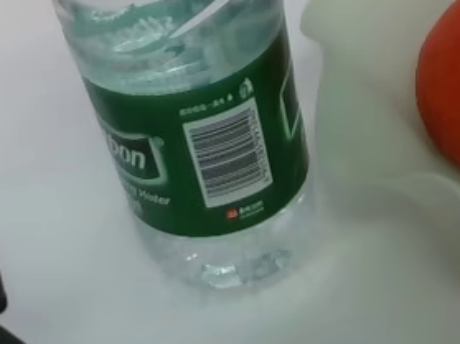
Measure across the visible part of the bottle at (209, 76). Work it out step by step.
Real size ~ 5.5 cm
Edges: (91, 96), (290, 64)
Size in the image = sqrt((290 - 91)**2 + (96 - 64)**2) = 202 px
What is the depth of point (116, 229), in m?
0.35
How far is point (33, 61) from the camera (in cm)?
43.7
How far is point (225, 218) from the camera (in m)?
0.29
